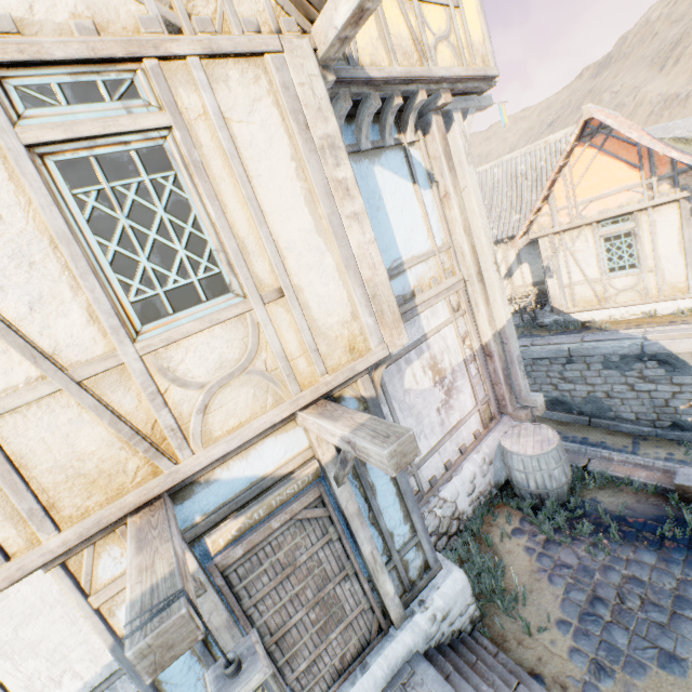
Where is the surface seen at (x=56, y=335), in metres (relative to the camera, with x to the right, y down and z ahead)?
(-1.89, -0.07, 2.26)

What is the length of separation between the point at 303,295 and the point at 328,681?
400 centimetres

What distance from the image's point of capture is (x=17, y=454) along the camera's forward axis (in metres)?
2.18

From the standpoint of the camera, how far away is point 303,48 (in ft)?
10.1

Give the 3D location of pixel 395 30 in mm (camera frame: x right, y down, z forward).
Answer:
(646, -4138, 4543)

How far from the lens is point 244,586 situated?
10.2 feet

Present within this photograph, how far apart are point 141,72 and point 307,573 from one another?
4453 millimetres

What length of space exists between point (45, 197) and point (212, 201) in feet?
3.32

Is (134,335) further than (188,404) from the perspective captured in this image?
No

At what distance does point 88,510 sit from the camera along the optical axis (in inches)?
93.6

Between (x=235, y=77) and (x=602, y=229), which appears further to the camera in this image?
(x=602, y=229)

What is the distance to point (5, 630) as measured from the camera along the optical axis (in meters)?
3.48

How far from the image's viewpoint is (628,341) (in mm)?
9820

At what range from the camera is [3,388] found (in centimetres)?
213

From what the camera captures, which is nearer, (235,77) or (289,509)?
(235,77)

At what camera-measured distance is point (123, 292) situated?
2.45 m

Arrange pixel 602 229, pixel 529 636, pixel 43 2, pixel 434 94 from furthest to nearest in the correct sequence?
pixel 602 229, pixel 434 94, pixel 529 636, pixel 43 2

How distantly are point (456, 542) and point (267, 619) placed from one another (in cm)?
370

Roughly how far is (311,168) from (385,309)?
1.52 m

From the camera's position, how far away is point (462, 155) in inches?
239

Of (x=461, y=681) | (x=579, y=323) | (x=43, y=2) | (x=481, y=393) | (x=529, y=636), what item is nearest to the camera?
(x=43, y=2)

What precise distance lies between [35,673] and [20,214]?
15.2 ft

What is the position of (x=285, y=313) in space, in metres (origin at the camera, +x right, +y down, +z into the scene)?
(-0.54, -0.29, 3.09)
